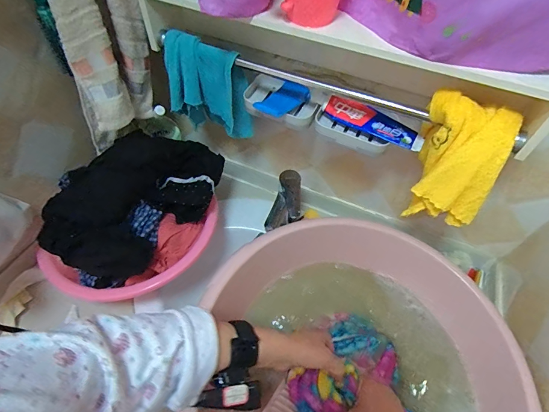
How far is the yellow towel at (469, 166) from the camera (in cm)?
46.5
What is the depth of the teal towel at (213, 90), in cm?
61.2
